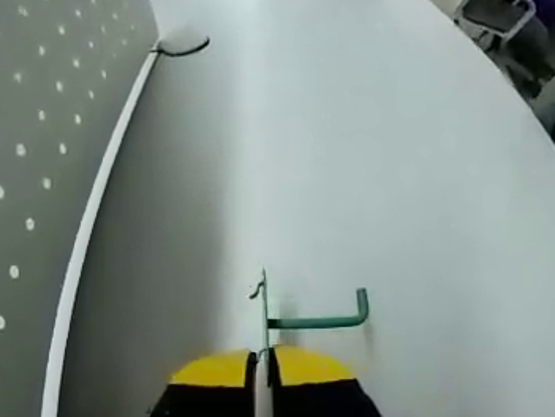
- Need to know the nearer one: the point at (533, 84) or the white table at pixel (378, 123).
- The white table at pixel (378, 123)
- Report the point-to-point distance between the point at (95, 202) and the green hook at pixel (312, 323). No need to be exact.
- 16 cm
- What's the front-to-back distance from the point at (15, 375) to the point at (454, 310), relative to the camera? No need to be exact.
- 4 cm
- Depth to the green hook at pixel (312, 323), please. No need to be exact.
- 15 cm
- From the camera's viewpoint, is the point at (151, 381) closer in than the point at (95, 202)?
- Yes
- Let me know whether the point at (174, 2) is farther from the camera than 30 cm.
- Yes
